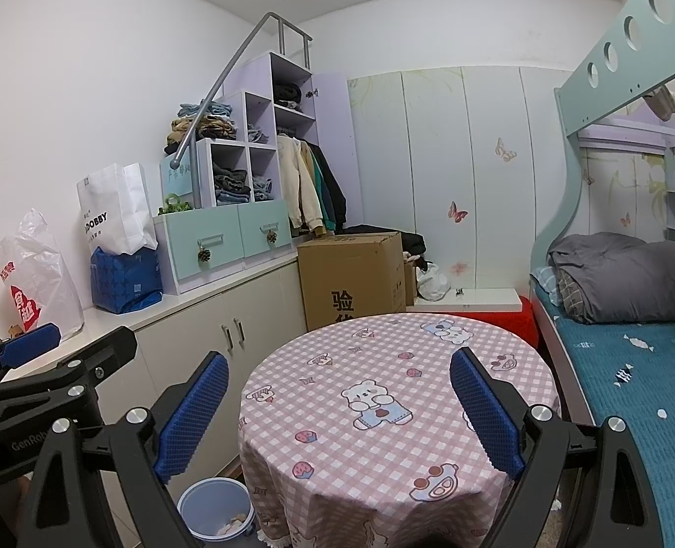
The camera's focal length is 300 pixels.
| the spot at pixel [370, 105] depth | 5.9 ft |
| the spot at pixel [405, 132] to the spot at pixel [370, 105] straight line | 1.0 ft |
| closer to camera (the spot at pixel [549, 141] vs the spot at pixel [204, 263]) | The spot at pixel [204, 263] |
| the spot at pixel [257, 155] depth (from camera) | 4.8 ft |
